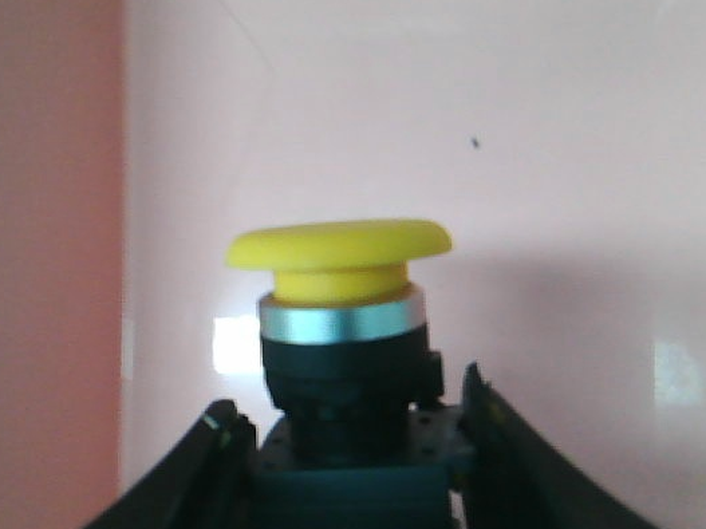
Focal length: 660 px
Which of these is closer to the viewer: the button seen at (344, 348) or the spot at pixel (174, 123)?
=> button seen at (344, 348)
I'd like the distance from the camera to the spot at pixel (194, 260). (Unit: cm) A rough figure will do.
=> 24
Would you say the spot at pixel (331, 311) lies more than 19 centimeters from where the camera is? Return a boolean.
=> false
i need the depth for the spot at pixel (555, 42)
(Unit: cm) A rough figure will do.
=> 23
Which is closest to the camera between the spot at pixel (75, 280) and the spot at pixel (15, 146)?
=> spot at pixel (15, 146)
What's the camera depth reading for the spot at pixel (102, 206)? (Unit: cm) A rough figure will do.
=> 23
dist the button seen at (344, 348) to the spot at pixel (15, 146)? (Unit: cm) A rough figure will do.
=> 14
